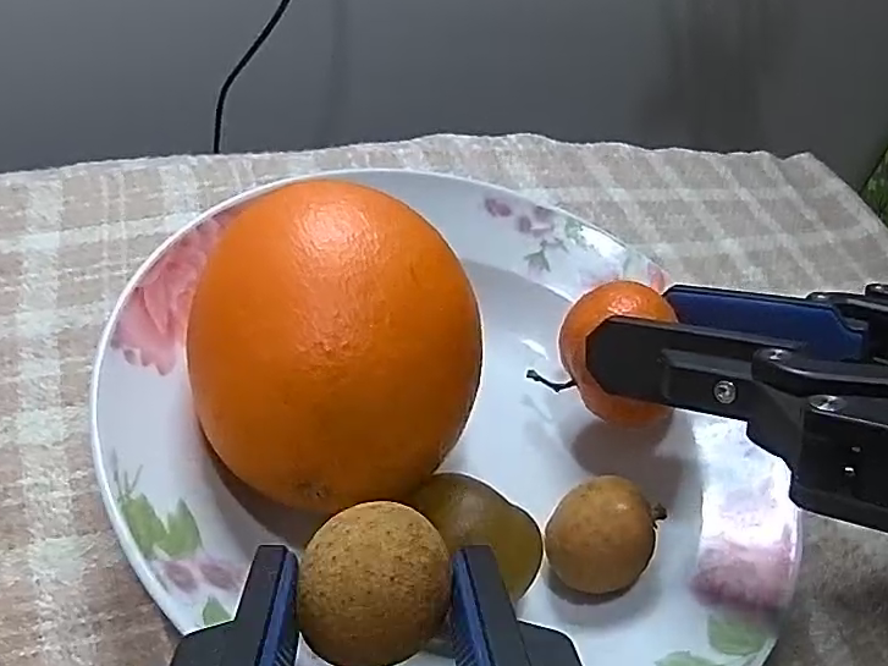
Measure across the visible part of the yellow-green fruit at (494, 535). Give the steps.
Actual size ~ 3.1 cm
Edge pixels: (425, 480), (539, 571)
Apparent size = sqrt((539 - 425)**2 + (571 - 480)**2) = 146 px
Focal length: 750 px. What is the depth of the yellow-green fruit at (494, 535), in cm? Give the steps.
Depth = focal length * actual size / apparent size = 750 * 3.1 / 146 = 15.9 cm
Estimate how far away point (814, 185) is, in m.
0.394
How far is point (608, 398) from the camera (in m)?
0.180
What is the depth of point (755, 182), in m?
0.376
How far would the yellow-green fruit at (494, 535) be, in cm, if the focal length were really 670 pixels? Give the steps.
Depth = focal length * actual size / apparent size = 670 * 3.1 / 146 = 14.2 cm
